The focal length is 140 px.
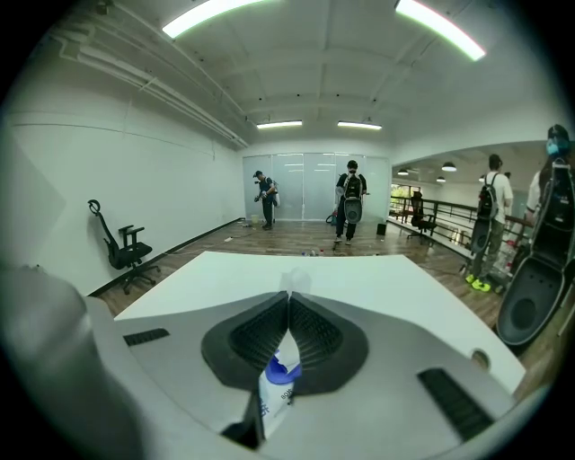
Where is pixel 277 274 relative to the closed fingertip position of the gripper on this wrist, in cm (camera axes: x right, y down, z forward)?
(-3.2, 9.6, 31.0)

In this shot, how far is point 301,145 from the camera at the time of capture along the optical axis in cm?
416.6

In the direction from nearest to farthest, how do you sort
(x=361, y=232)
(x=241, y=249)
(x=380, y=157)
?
(x=241, y=249)
(x=361, y=232)
(x=380, y=157)

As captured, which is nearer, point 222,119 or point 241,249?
point 241,249

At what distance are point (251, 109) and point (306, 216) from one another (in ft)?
12.636

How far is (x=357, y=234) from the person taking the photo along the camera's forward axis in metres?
3.205

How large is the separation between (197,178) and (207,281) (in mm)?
3369

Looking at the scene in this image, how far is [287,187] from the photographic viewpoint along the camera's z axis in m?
4.594

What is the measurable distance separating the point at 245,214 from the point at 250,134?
2.968 meters

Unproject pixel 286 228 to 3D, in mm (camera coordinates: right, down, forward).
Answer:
(-90, 29, 3819)

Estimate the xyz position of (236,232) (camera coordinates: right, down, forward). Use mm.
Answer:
(-1392, 122, 3454)

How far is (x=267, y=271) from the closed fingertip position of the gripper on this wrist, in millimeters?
342

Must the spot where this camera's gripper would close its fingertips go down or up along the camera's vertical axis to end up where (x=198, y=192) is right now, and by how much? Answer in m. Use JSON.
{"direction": "up", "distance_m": 0.890}

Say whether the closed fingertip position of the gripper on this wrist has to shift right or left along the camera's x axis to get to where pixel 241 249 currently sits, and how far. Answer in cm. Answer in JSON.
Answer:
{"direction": "left", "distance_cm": 87.9}

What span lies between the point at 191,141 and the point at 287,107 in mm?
2601

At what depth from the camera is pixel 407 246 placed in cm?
230.6

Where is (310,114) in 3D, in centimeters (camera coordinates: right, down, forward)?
(66.7, -358.7, 354.4)

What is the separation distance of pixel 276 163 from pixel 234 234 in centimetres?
280.3

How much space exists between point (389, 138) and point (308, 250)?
490.5 centimetres

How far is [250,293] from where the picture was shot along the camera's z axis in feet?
1.086

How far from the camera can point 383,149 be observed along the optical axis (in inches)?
148.73

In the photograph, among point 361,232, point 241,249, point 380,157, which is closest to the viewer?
point 241,249

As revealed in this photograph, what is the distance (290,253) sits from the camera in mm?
2264

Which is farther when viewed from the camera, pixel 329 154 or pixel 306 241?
pixel 329 154

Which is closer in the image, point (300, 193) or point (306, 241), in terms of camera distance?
point (306, 241)

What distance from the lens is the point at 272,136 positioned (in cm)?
417.1

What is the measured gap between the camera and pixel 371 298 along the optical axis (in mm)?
289
